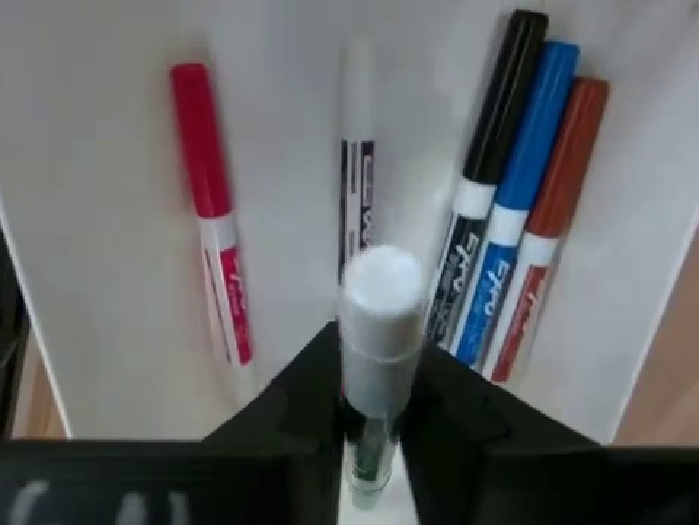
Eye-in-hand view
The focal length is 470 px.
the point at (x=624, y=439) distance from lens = 19.6 centimetres
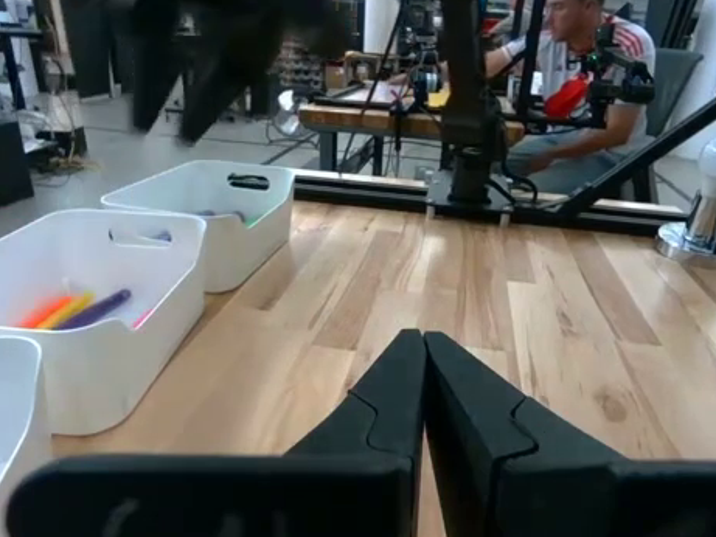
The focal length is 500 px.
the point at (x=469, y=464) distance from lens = 7.2 centimetres
